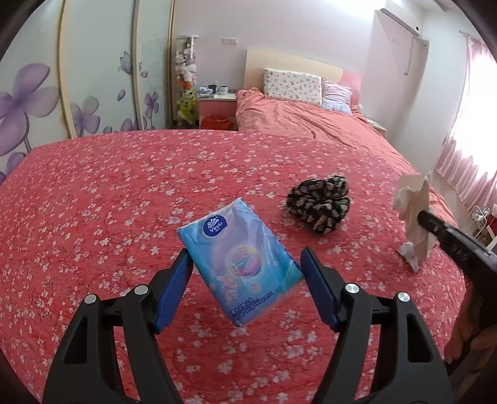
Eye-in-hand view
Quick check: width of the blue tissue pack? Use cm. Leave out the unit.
5.0
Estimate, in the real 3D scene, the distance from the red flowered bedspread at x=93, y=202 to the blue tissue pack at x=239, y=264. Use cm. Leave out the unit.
23.8
